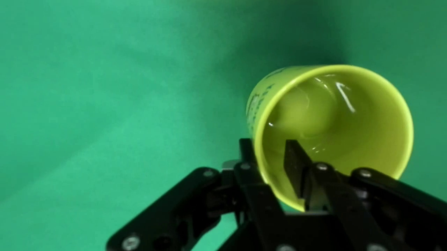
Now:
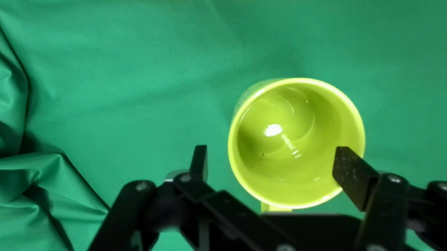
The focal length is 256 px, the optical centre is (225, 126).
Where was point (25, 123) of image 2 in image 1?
out of view
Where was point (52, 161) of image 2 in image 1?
out of view
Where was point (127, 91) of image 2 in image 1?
out of view
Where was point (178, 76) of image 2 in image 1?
out of view
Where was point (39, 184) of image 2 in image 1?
out of view
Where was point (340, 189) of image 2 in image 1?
moved
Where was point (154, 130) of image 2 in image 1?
out of view
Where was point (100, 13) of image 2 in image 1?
out of view
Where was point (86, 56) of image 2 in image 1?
out of view
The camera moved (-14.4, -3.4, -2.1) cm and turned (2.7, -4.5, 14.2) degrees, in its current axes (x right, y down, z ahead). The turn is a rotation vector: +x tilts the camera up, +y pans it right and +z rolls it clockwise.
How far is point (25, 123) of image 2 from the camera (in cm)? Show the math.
Match in image 1: out of view, so can't triangulate
Depth by eye ~ 26.6 cm
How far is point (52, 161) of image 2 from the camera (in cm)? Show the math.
Match in image 1: out of view, so can't triangulate
Depth by eye ~ 26.5 cm
